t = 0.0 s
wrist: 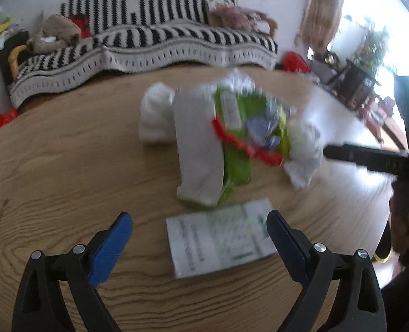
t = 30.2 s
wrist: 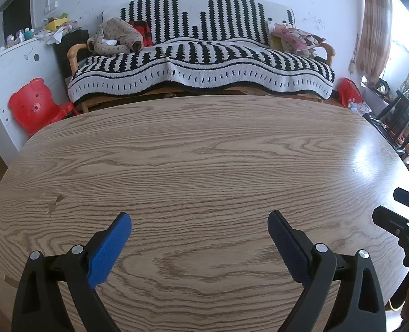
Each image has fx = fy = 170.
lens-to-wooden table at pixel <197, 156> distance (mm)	266
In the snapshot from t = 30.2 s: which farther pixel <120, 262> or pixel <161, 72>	pixel <161, 72>
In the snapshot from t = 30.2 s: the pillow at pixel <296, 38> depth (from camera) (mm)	806
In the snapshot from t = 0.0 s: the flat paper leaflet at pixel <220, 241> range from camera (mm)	134
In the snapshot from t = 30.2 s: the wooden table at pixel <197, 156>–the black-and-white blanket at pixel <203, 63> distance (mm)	676
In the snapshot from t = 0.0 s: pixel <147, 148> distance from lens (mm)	208
